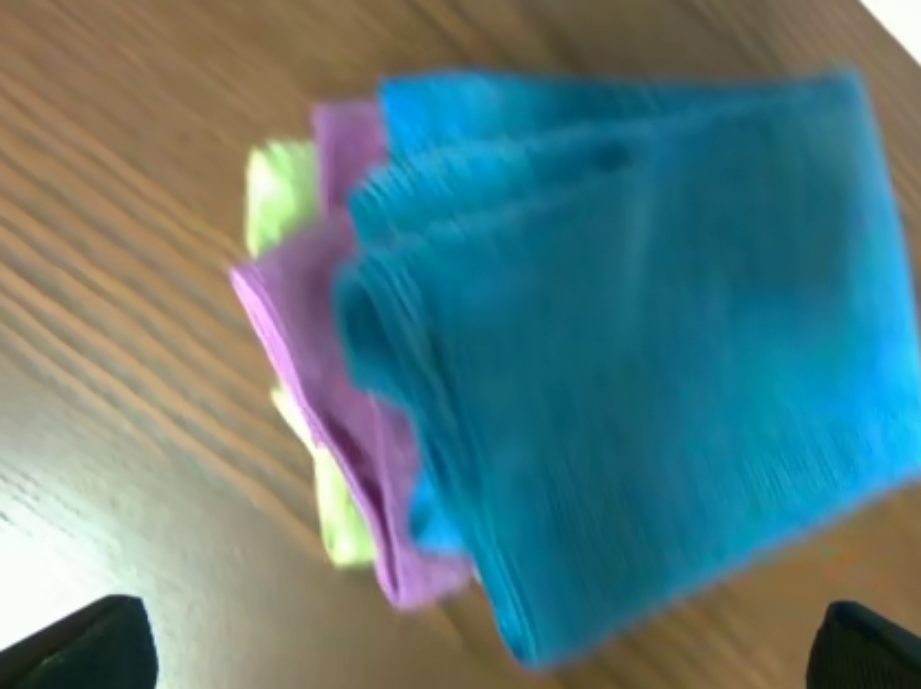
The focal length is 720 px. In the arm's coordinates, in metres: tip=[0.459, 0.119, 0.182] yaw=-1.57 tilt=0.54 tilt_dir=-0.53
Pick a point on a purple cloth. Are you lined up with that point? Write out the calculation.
Purple cloth: pixel (360, 425)
Going straight down, the gripper lands at: (359, 505)
Error right in the picture ≈ 0.000 m
Error up in the picture ≈ 0.022 m
Picture right, in the arm's axes = (cos(yaw), sin(yaw)) = (cos(-1.57), sin(-1.57)) = (0.001, -1.000)
Picture up, in the arm's axes = (-sin(yaw), cos(yaw)) = (1.000, 0.001)
Move = error right × picture right + error up × picture up = 0.000 × (0.001, -1.000) + 0.022 × (1.000, 0.001) = (0.022, 0.000) m
Target = tip + move = (0.459, 0.119) + (0.022, 0.000) = (0.481, 0.119) m
Distance to move = √(0.022² + 0.000²) = 0.022 m
Lined up (within 0.02 m)? 0.022 ≥ 0.02, so no
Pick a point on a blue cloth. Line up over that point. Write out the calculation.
Blue cloth: pixel (629, 300)
Going straight down, the gripper lands at: (359, 505)
Error right in the picture ≈ 0.058 m
Error up in the picture ≈ 0.054 m
Picture right, in the arm's axes = (cos(yaw), sin(yaw)) = (cos(-1.57), sin(-1.57)) = (0.001, -1.000)
Picture up, in the arm's axes = (-sin(yaw), cos(yaw)) = (1.000, 0.001)
Move = error right × picture right + error up × picture up = 0.058 × (0.001, -1.000) + 0.054 × (1.000, 0.001) = (0.054, -0.058) m
Target = tip + move = (0.459, 0.119) + (0.054, -0.058) = (0.513, 0.061) m
Distance to move = √(0.054² + (-0.058)²) = 0.079 m
Lined up already (within 0.02 m)? 0.079 ≥ 0.02, so no
